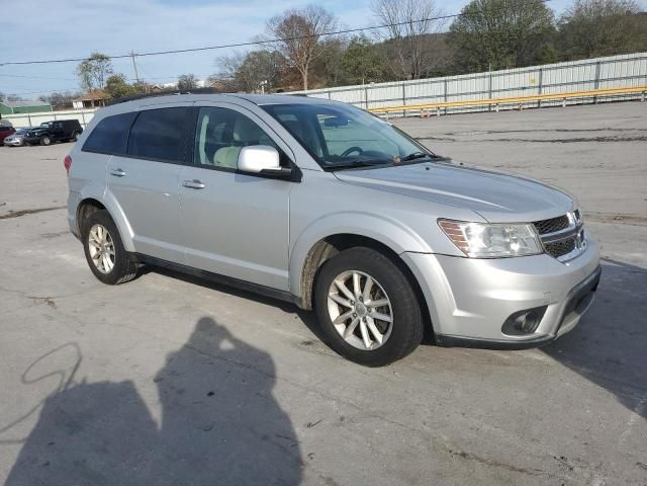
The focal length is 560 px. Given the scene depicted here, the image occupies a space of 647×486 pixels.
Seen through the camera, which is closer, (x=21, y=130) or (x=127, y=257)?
(x=127, y=257)

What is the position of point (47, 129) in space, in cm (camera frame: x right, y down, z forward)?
(-1818, -748, 3669)

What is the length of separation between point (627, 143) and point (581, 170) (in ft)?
14.1

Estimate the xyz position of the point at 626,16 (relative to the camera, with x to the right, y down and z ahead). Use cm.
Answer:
(2535, -1892, 4672)

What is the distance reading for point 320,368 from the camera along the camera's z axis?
12.2 feet

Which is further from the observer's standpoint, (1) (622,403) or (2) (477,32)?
(2) (477,32)

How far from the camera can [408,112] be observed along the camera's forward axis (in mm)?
39562

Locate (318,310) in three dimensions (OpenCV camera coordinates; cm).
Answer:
(-3, 46, 383)

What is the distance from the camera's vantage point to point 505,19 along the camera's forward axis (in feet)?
172

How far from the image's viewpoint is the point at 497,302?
10.3 feet

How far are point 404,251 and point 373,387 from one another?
86cm

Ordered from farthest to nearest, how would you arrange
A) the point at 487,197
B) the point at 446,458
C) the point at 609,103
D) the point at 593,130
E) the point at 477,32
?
the point at 477,32
the point at 609,103
the point at 593,130
the point at 487,197
the point at 446,458

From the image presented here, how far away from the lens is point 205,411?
3230 millimetres

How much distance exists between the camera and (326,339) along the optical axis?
413cm

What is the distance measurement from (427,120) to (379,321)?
29.7 meters

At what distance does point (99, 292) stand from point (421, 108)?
3365cm

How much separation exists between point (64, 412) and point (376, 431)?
182 centimetres

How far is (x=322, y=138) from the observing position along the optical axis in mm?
4340

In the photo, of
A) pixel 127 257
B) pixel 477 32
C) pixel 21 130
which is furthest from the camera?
pixel 477 32

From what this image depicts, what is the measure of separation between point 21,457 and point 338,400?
1702 mm

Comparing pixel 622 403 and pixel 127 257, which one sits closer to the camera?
pixel 622 403

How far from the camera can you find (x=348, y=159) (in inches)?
162

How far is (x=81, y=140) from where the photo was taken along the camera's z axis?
5871mm
